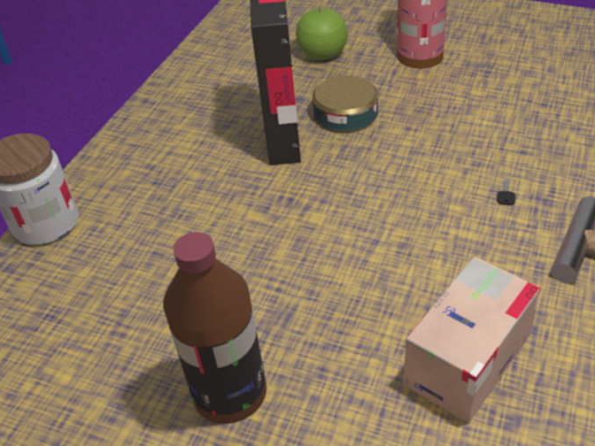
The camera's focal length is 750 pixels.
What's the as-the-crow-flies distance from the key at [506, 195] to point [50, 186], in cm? 50.0 centimetres
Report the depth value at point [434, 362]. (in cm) 62.5 centimetres
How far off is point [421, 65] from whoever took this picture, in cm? 104.3 centimetres
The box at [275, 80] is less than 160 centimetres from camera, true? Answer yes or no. Yes
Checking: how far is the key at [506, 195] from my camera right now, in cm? 84.5 centimetres
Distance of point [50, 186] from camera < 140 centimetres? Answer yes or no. Yes
